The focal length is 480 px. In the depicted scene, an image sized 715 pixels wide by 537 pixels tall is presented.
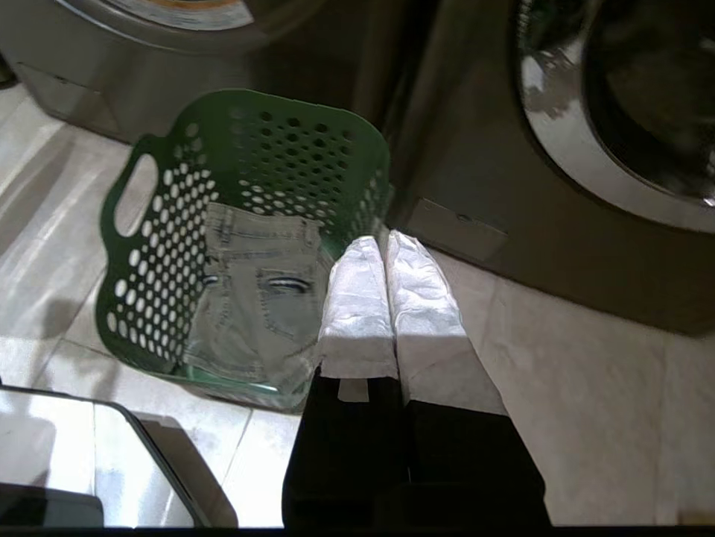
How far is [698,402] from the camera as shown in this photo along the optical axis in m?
0.867

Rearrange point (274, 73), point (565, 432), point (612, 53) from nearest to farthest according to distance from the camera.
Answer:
point (612, 53), point (274, 73), point (565, 432)

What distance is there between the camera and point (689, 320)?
84.9 cm

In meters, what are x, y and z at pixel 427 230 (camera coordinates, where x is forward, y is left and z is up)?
(0.859, -0.122, 0.068)

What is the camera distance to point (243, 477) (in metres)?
0.723

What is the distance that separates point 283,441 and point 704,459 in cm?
71.7

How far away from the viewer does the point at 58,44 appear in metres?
0.717

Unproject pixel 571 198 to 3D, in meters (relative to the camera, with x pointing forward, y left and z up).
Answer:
(0.665, -0.292, 0.095)

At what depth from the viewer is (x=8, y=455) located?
47.2 centimetres

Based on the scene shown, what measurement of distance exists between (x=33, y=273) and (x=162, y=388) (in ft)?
1.009

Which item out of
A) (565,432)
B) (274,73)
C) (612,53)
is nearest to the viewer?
(612,53)

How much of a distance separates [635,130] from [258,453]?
0.670m

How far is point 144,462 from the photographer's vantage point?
1.618 ft

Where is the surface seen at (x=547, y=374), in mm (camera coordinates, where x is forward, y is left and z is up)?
(851, -333, -185)

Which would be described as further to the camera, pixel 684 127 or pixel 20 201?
pixel 20 201

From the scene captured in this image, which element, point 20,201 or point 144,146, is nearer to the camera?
point 144,146

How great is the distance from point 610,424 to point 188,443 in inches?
27.63

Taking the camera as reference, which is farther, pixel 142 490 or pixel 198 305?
pixel 198 305

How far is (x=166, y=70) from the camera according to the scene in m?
0.711

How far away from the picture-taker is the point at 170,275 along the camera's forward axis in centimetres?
67.1

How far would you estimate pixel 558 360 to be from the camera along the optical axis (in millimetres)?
864

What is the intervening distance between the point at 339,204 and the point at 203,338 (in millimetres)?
305

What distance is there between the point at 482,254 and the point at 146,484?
0.628 m
